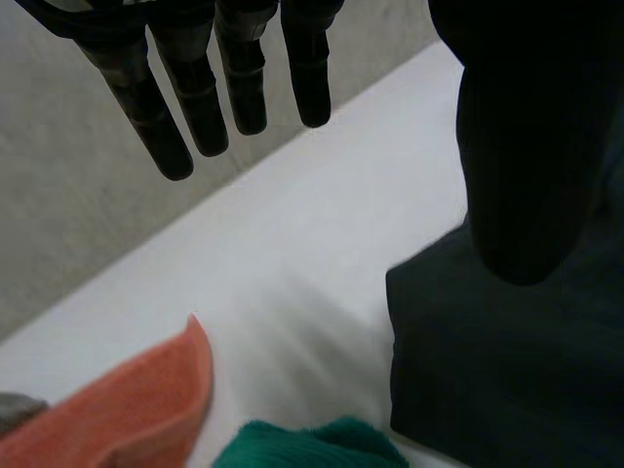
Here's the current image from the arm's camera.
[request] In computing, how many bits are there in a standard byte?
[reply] There are eight bits in a standard byte.
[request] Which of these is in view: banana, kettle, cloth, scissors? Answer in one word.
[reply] Cloth
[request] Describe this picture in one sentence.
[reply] A black robotic hand hovers over a white surface with several pieces of coloured fabric on it, beside a grey floor.
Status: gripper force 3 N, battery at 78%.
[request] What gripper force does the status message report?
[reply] The gripper force is 3 N.
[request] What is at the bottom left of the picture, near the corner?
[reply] It is a piece of orange-red cloth.
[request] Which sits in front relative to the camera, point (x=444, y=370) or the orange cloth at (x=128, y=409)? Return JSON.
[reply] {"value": "point (x=444, y=370)"}
